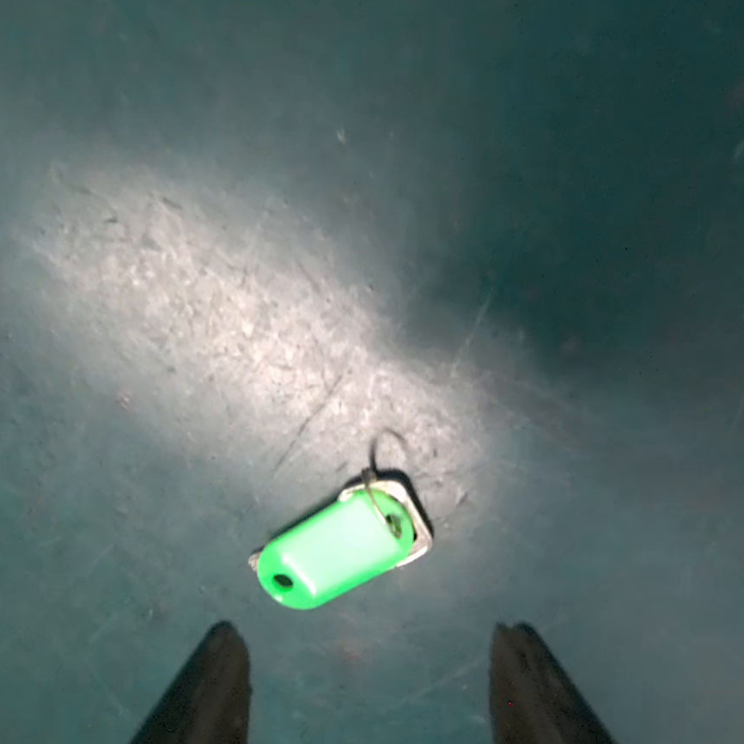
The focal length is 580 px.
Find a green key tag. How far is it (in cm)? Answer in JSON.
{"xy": [365, 533], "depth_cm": 15.2}
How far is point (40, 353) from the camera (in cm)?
16.1
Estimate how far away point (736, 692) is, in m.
0.148
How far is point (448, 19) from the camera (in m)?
0.117
